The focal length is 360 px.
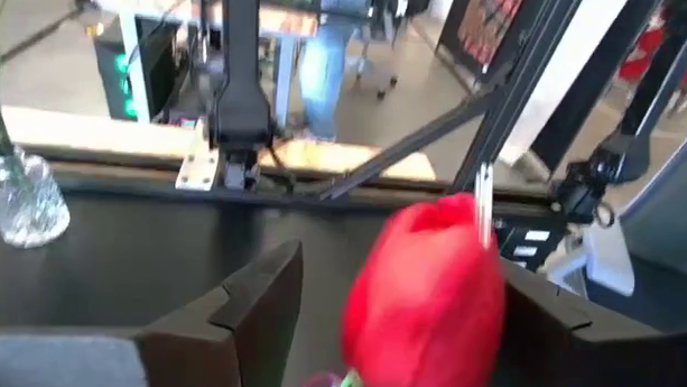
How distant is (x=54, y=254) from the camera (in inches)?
16.70

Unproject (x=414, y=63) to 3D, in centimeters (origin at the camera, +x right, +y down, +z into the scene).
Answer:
(75.5, -138.5, 386.0)

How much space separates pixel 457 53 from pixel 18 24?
3788mm

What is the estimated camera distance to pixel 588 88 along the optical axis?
218.4 centimetres

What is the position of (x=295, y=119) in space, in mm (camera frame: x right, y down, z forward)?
(-298, -460, 2269)

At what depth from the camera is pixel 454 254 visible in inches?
2.64

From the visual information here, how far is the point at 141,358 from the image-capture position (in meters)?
0.04

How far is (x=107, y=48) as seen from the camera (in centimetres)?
176.1

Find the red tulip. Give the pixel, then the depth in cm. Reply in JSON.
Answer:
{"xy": [426, 294], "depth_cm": 6.5}

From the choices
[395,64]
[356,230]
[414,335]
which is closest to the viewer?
[414,335]

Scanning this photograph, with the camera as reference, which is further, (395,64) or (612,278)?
(395,64)

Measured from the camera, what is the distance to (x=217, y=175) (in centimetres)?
55.5

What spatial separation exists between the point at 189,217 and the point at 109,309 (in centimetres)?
15.5

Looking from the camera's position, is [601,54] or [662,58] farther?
[601,54]

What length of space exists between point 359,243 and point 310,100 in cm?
164.0

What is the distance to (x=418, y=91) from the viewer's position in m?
3.31

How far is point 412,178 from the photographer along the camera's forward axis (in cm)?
65.8

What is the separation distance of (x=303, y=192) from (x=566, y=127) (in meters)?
2.43
